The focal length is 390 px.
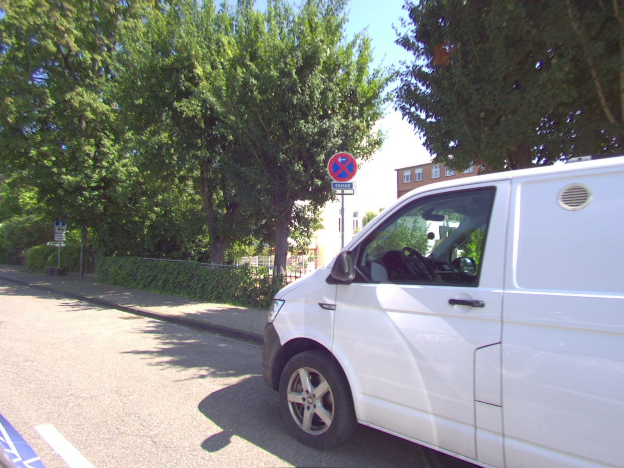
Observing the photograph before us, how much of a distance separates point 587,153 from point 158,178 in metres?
11.3

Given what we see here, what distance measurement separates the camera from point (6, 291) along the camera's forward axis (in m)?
17.5

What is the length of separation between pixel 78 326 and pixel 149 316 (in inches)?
67.6

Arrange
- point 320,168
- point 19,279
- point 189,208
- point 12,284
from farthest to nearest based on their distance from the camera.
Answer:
point 19,279 → point 12,284 → point 189,208 → point 320,168

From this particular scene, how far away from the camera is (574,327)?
1889 mm

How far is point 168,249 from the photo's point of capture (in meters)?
16.1

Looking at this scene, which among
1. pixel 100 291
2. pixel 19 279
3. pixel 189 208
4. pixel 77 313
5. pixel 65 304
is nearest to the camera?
pixel 77 313

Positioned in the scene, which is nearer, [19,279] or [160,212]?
[160,212]

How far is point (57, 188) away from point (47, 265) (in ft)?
25.5

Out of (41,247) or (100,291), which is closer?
(100,291)

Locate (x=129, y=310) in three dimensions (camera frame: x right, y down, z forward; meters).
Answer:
(-5.47, 2.22, 11.57)

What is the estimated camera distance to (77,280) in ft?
58.9

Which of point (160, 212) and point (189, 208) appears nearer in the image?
point (160, 212)

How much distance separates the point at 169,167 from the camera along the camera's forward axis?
11.1 metres

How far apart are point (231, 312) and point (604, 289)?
8.86 meters

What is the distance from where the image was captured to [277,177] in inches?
396

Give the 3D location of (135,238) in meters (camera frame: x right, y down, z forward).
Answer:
(-7.31, 0.17, 16.00)

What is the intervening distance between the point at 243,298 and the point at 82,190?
27.1 ft

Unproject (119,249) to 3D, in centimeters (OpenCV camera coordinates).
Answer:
(-807, 60, 1615)

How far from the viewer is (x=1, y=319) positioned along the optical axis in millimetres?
10235

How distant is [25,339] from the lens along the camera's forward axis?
26.3 feet

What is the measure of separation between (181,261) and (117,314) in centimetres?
563

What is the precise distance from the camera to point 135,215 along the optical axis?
52.5ft
